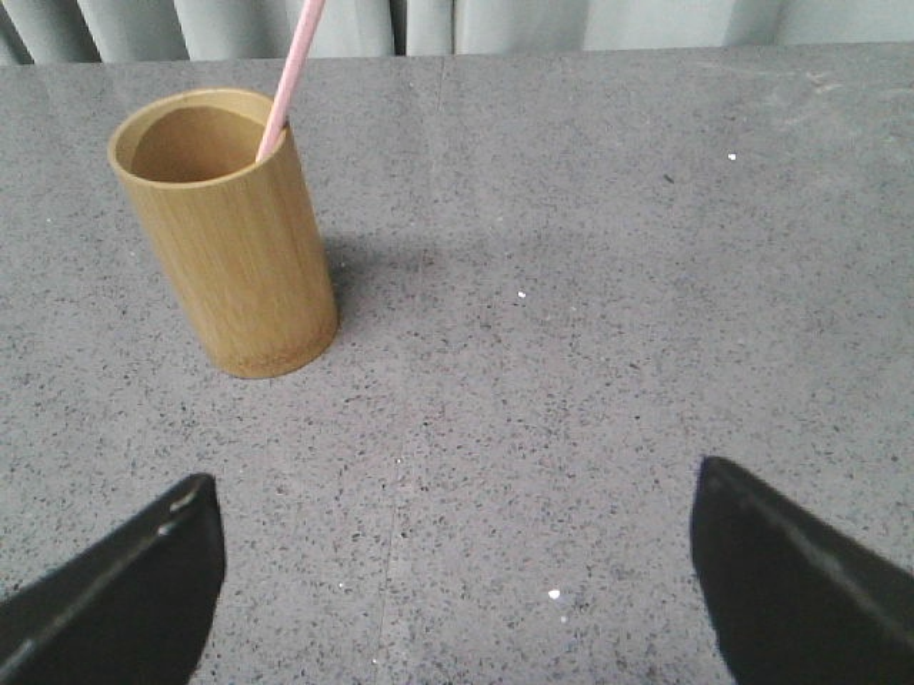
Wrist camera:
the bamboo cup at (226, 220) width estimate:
0.075 meters.
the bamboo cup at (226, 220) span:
0.146 meters.
